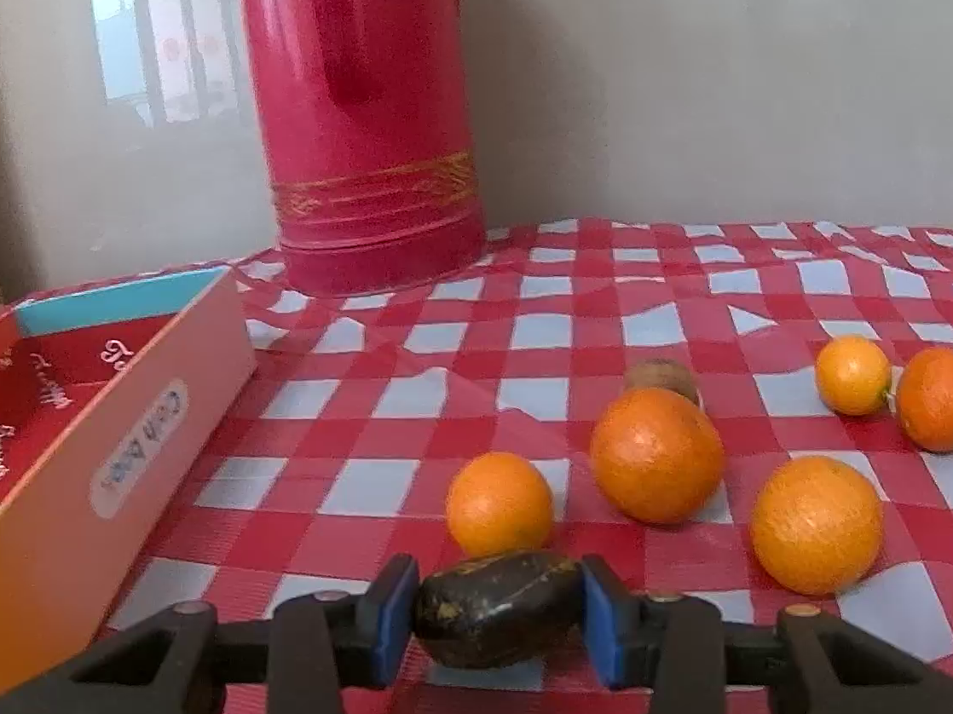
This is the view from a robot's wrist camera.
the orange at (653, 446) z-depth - 17.4 centimetres.
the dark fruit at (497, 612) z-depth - 11.8 centimetres.
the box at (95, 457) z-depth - 17.4 centimetres.
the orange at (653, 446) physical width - 4.0 centimetres.
